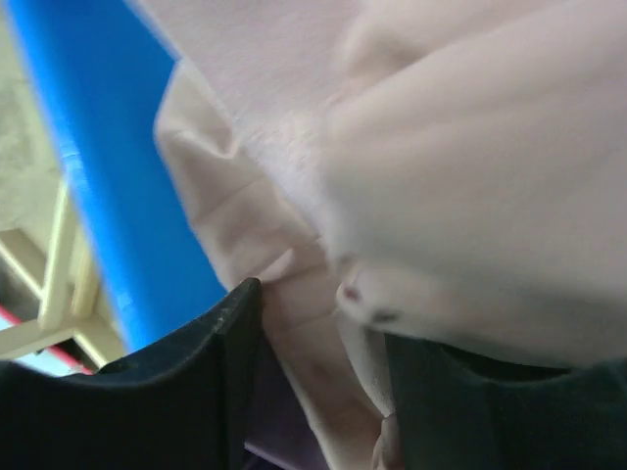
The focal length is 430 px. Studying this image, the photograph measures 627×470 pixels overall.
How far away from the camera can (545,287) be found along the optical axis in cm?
9.1

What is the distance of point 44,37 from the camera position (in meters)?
0.141

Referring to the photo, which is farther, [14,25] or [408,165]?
[14,25]

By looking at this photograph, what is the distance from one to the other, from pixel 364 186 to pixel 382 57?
1.63 inches

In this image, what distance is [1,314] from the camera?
0.428m

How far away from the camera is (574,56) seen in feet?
0.323

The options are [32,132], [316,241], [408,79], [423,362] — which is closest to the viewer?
[423,362]

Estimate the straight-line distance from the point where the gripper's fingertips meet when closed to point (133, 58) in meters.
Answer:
0.106

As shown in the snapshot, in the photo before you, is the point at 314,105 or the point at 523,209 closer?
the point at 523,209

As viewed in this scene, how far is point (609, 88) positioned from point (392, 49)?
0.056 metres

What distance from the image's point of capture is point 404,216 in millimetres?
103

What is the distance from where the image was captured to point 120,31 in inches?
6.07

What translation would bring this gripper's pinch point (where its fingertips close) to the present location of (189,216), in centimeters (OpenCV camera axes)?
(-4.7, -2.4, 0.2)

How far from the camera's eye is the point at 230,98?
130mm

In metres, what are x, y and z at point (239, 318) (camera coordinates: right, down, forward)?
(-0.019, 0.021, 0.108)

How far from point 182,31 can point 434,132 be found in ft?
0.269

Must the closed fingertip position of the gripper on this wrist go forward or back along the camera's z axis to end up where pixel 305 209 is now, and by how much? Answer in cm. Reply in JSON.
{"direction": "back", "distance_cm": 2.3}

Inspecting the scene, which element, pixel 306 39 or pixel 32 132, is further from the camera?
pixel 32 132

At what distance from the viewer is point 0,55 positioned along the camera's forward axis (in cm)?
39.7

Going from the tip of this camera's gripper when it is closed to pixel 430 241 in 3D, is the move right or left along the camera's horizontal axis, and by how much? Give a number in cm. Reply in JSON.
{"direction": "right", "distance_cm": 2.5}

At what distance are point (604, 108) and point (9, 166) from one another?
19.66 inches

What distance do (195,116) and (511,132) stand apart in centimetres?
10.1

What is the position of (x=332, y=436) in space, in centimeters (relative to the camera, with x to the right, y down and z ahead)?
(0.6, 6.4, 13.3)

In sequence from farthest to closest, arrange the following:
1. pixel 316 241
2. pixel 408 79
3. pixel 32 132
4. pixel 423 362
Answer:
1. pixel 32 132
2. pixel 316 241
3. pixel 408 79
4. pixel 423 362

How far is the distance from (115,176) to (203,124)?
34mm

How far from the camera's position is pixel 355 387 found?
0.440 feet

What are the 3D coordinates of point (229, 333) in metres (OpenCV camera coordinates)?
(-0.019, 0.022, 0.097)
